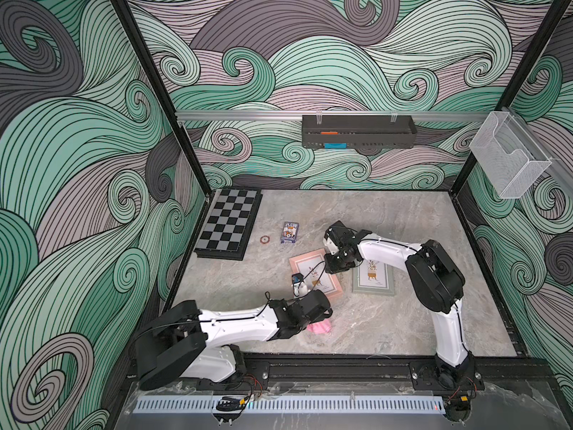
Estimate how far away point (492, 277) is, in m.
1.005
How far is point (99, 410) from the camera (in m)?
0.660
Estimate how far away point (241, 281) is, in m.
0.937
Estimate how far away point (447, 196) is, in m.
1.218
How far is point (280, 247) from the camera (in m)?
1.041
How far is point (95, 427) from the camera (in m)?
0.651
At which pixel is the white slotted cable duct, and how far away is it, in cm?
(187, 407), 70.4 cm
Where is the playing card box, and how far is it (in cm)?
(289, 235), 105.1 cm
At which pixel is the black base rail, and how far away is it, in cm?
(258, 373), 74.9 cm
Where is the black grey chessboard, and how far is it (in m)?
(225, 232), 1.038 m
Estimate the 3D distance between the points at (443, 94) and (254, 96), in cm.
67.7
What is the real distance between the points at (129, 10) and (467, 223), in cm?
142.8
